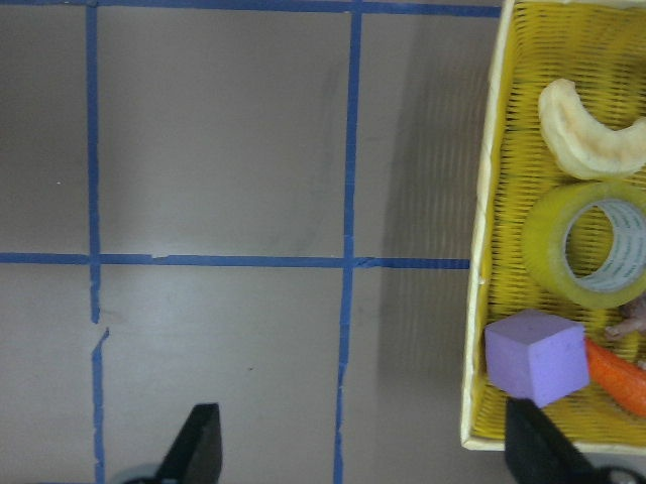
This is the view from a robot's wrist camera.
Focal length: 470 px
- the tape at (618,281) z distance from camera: 42.0 cm
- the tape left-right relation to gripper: right
